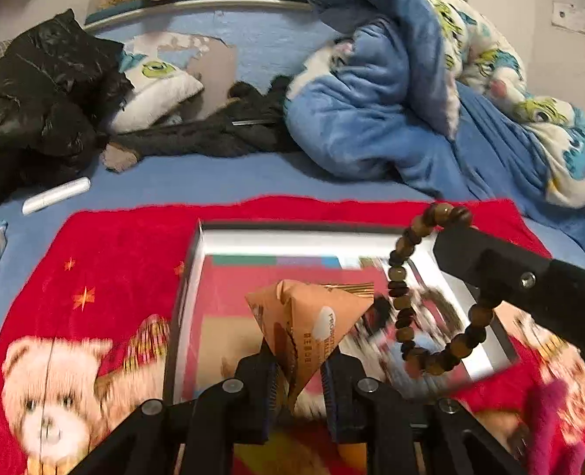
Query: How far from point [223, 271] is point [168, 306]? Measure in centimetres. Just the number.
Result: 6.9
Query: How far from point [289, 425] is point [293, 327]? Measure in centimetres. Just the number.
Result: 11.7
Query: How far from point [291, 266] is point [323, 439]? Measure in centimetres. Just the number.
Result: 18.0
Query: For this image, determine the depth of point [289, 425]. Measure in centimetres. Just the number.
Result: 15.3
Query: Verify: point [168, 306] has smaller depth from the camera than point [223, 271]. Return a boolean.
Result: true
